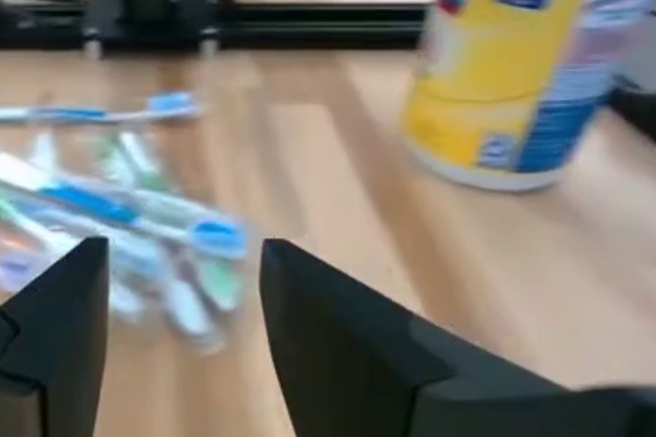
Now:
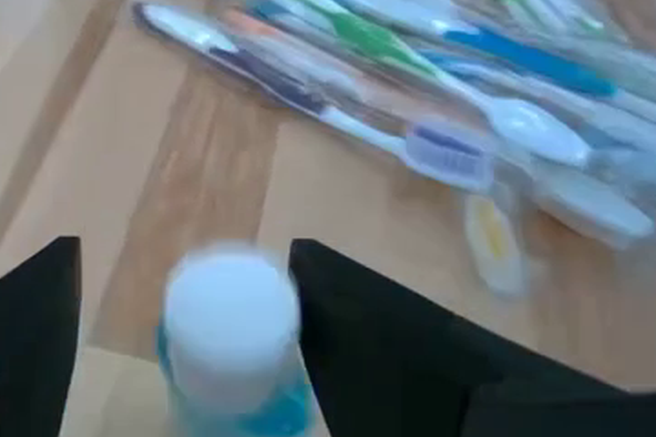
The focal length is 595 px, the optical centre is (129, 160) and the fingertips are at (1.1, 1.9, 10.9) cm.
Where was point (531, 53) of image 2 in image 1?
[87, 198]
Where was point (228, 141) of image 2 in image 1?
out of view
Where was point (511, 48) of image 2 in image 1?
[77, 196]
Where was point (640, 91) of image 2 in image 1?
[152, 218]
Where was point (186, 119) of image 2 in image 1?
out of view
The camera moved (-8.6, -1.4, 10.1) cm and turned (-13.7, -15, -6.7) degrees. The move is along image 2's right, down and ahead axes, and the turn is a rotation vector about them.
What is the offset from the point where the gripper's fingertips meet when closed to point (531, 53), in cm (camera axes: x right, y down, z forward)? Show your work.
Match in image 1: (87, 198)
Lens distortion: small
Corrected for the turn = (87, 198) rotated by (13.7, 15, 6.7) degrees = (249, 58)
Shift in x = 249 − 531 = -282 px
Pixels from centre = 249 − 129 = 120 px
Depth = (focal length × move right − pixels from centre × move ahead) ÷ shift = (595 × (-8.6) − 120 × 10.1) ÷ (-282) = (-5117 − 1212) ÷ (-282) = -6329 ÷ (-282) = 22.4 cm
Right of the camera ≈ 15.3 cm
Down from the camera ≈ -4.1 cm
From the fingertips = (right, down, depth) − fingertips = (15.3, -4.1, 22.4) − (1.1, 1.9, 10.9) = (14.2, -6.0, 11.5) cm
Would closing now pinch that exact spot? no
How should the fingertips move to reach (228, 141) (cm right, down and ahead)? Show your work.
Match in image 1: out of view, so can't triangulate
Estimated depth ≈ 24.2 cm
Right of the camera = (x − centre x) × depth ÷ focal length = (228 − 129) × 24.2 ÷ 595 = 4.0 cm
Down from the camera = (y − centre y) × depth ÷ focal length = (141 − 160) × 24.2 ÷ 595 = -0.8 cm
From the fingertips = (right, down, depth) − fingertips = (4.0, -0.8, 24.2) − (1.1, 1.9, 10.9) = (2.9, -2.7, 13.3) cm
Would closing now pinch that exact spot? no
